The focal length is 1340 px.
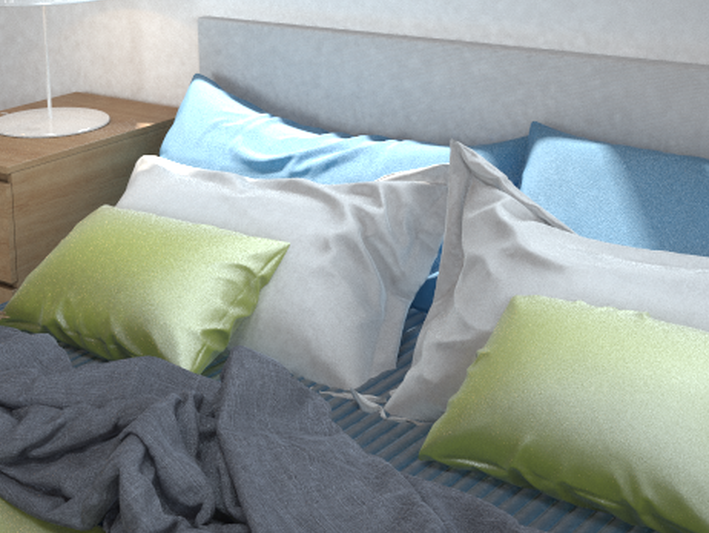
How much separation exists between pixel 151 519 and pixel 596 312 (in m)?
0.73

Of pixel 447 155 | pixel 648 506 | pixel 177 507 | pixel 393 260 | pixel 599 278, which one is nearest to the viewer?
pixel 177 507

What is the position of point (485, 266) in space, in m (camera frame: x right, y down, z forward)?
(0.20, 0.00, 2.16)

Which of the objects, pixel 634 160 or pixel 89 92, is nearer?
pixel 634 160

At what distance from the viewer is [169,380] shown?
1963 millimetres

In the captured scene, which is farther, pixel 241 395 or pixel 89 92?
pixel 89 92

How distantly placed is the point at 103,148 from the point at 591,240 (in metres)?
1.23

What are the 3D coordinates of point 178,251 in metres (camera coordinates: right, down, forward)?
(-0.30, -0.03, 2.34)

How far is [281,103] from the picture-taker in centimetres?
304

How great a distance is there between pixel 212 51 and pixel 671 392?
5.29ft

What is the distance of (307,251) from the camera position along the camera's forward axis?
236 cm

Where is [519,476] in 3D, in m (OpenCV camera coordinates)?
(0.22, 0.27, 1.94)

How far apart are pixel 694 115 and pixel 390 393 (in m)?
0.78

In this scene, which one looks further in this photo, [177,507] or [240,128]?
[240,128]

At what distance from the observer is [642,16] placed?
253 cm

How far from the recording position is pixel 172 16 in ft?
10.5

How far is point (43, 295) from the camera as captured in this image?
94.6 inches

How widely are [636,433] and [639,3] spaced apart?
100cm

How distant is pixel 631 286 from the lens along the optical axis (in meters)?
2.04

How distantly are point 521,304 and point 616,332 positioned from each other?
174 millimetres

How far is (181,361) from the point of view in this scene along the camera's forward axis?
2227 mm

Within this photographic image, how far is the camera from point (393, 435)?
2.11 metres

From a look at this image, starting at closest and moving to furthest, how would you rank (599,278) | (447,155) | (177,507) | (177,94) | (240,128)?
(177,507)
(599,278)
(447,155)
(240,128)
(177,94)
